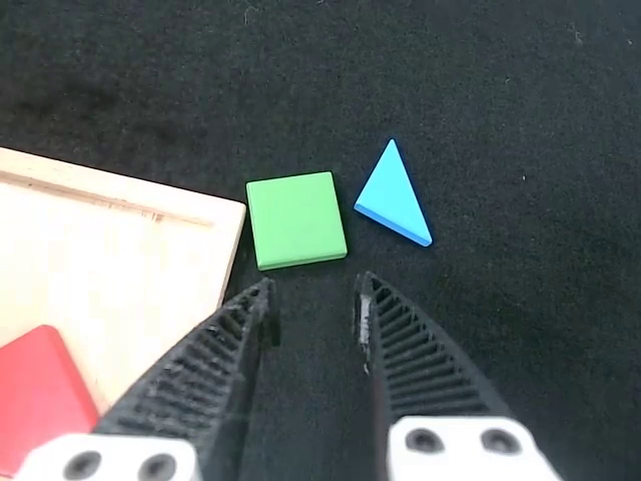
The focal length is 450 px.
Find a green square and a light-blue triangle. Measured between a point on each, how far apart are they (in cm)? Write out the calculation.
Green square: at (296, 225), depth ≈ 17.9 cm
Light-blue triangle: at (388, 200), depth ≈ 18.5 cm
Gap in the image plane ≈ 3.8 cm
Depth gap = 18.5 - 17.9 = 0.6 cm
Distance = sqrt(gap in the image plane^2 + depth gap^2) = sqrt(3.8^2 + 0.6^2) = 3.8 cm
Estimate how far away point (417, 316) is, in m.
0.116
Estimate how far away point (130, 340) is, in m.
0.171
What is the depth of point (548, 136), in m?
0.208
